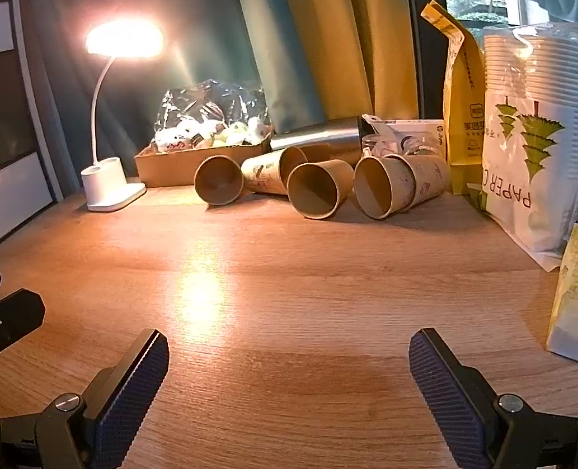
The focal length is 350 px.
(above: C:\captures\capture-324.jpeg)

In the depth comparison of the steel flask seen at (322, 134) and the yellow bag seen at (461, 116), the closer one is the yellow bag.
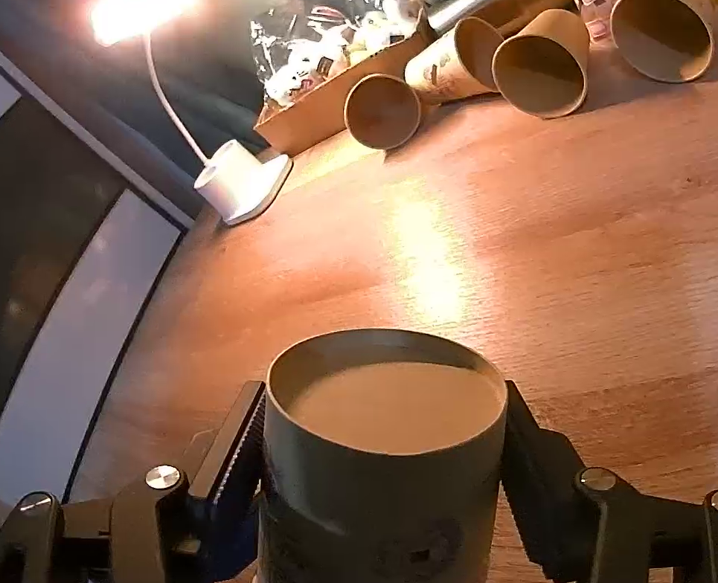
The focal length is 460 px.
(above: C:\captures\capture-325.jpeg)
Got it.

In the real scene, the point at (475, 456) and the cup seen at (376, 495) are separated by 0.020 m, point to point.
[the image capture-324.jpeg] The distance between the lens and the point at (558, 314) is 0.173 m.
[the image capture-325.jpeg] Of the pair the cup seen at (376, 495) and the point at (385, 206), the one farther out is the point at (385, 206).
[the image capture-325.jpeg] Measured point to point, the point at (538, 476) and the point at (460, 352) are 0.039 m apart.
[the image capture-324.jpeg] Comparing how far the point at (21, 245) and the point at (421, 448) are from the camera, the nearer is the point at (421, 448).
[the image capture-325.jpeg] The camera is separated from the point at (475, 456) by 0.083 m.
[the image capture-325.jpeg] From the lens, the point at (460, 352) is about 0.110 m away.
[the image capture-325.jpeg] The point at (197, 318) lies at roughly 0.502 m from the camera.
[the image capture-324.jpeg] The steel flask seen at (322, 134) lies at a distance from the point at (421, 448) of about 0.482 m.
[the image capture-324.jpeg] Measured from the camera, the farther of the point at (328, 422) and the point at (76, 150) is the point at (76, 150).
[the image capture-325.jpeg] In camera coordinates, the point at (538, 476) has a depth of 0.078 m.
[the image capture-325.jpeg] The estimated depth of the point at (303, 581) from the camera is 0.087 m.
